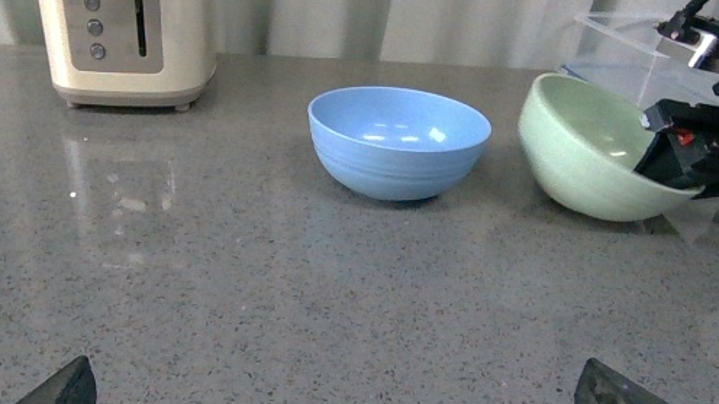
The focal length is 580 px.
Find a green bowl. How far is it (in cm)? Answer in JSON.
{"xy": [587, 119], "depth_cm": 48.3}
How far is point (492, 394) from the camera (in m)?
0.274
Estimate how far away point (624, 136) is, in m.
0.468
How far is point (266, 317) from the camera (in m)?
0.315
